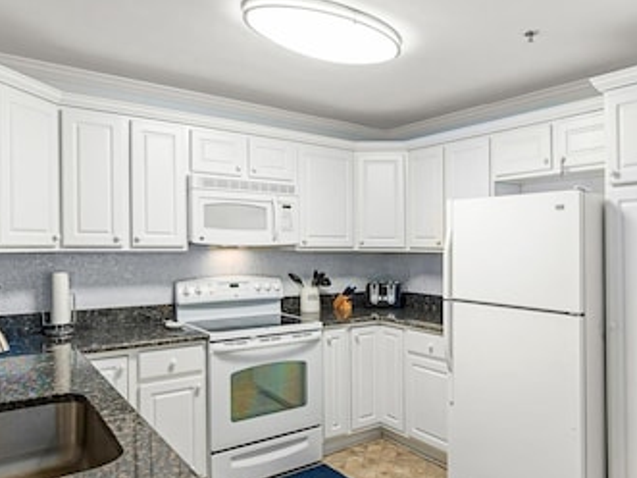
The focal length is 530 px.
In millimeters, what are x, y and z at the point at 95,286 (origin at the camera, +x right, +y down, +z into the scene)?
(-1322, 288, 3313)

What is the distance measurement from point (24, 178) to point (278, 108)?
177cm

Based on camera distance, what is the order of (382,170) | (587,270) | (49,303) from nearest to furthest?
(587,270), (49,303), (382,170)

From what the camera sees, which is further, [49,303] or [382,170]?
[382,170]

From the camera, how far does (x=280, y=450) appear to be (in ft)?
10.6

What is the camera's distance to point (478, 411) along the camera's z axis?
2695mm

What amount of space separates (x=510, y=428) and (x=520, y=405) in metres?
0.14

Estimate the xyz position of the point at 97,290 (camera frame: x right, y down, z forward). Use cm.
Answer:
(-131, 31, 332)

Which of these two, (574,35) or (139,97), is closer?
(574,35)

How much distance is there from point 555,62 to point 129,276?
110 inches

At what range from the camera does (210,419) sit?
9.75 ft

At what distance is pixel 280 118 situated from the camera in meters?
4.02

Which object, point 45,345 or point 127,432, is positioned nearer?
point 127,432

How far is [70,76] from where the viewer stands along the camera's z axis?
318cm

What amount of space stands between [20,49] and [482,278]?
8.66ft

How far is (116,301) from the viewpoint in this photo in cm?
337

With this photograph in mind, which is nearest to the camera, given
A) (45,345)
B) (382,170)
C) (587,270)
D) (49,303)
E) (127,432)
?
(127,432)

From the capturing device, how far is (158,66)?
3.09 m

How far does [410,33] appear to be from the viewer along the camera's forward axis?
2.51 meters

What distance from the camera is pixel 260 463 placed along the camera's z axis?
312 centimetres

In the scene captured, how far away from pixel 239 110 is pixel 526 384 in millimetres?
2604

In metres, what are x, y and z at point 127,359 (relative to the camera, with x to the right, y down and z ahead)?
(-0.94, 0.60, 2.73)

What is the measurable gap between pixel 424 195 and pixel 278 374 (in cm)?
163
